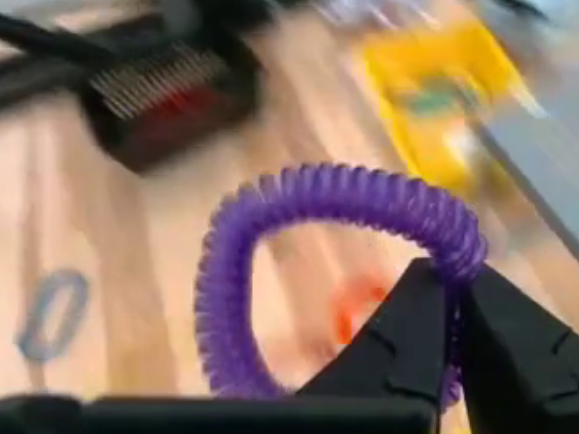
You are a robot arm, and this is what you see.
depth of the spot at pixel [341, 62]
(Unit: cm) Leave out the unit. 57.5
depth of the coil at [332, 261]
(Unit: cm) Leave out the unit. 44.8
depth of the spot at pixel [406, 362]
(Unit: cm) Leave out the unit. 6.5
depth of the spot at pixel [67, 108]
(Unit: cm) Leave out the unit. 62.7
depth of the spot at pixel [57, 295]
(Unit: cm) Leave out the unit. 49.4
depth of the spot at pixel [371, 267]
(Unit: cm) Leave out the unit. 43.6
